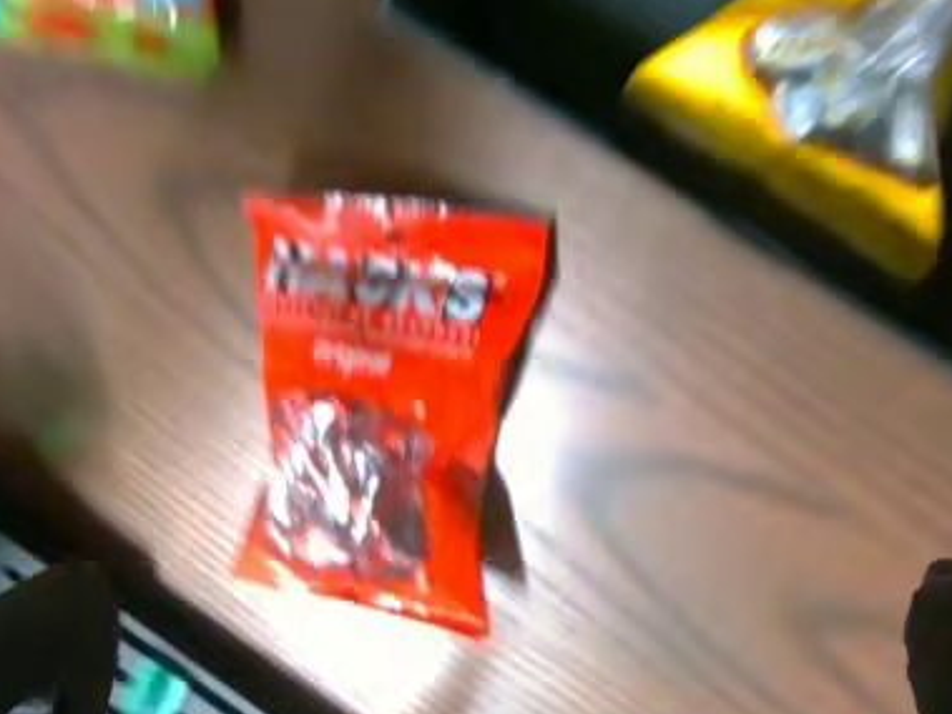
| fingertip approach distance the red packet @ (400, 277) (meters) | 0.213 |
| the red packet horizontal side vs hand | left |
